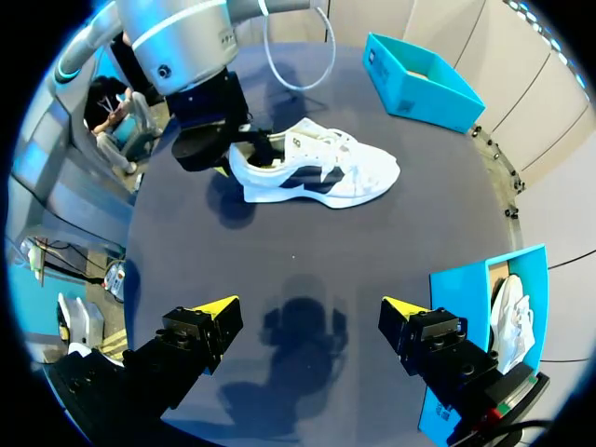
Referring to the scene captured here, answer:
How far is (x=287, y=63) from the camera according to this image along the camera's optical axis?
50.7 cm

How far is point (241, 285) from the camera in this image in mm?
297

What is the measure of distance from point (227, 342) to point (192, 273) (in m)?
0.270

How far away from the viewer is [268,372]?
0.254m

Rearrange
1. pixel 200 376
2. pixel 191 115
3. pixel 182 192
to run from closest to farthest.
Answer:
pixel 191 115, pixel 200 376, pixel 182 192

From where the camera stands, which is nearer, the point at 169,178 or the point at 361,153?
the point at 361,153

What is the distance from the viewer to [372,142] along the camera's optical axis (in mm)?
393

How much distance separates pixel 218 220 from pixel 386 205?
0.311m

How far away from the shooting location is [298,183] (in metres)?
0.294

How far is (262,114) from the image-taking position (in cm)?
41.3

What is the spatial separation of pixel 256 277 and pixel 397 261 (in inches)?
9.43

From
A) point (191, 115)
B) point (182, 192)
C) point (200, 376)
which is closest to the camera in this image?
point (191, 115)

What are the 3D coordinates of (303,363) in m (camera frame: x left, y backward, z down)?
(0.012, -0.262, 0.216)

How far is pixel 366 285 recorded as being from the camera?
0.303 metres

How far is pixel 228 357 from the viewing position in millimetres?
258

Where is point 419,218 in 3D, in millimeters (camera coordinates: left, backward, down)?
(-212, -341, -21)

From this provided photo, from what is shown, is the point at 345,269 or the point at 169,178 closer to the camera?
the point at 345,269

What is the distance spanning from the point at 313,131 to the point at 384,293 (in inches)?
11.20

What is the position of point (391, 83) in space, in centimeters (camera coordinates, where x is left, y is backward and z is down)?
(-20.9, -37.2, -37.7)

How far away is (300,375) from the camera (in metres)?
0.255

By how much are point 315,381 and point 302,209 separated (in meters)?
0.298

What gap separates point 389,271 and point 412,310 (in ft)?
0.756

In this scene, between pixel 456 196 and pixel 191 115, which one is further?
pixel 456 196
